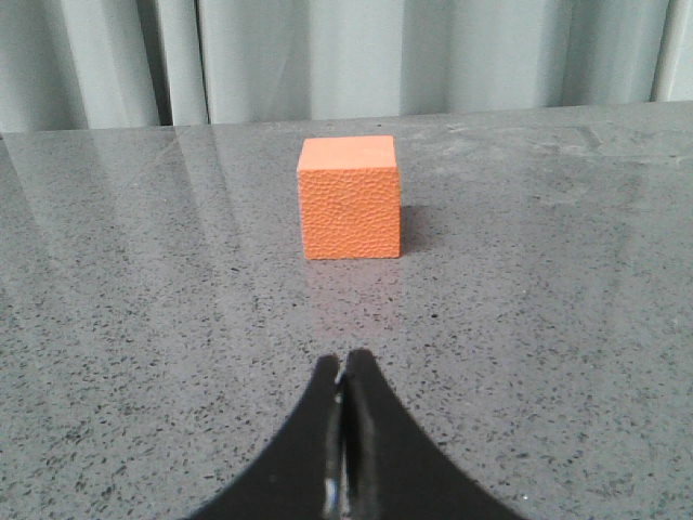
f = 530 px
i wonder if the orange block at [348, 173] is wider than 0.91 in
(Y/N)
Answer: Y
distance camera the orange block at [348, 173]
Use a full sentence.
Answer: The z-distance from the camera to the orange block at [348, 173] is 0.305 m.
